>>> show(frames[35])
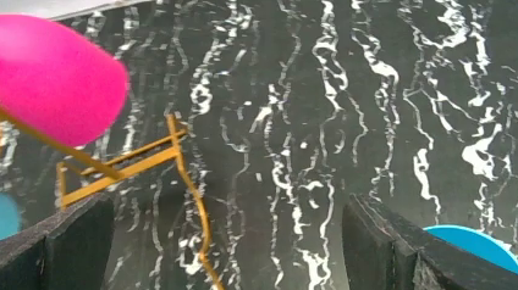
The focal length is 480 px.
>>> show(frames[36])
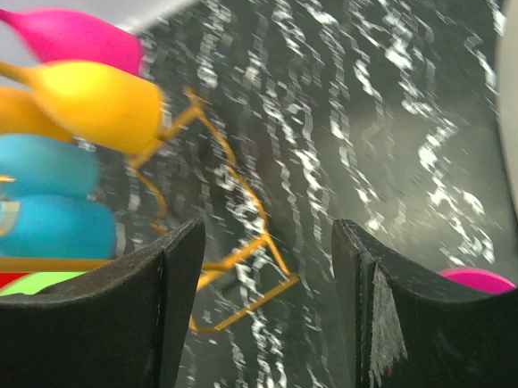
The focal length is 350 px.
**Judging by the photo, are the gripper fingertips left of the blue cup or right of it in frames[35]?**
Left.

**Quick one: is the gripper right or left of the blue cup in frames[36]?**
Right.

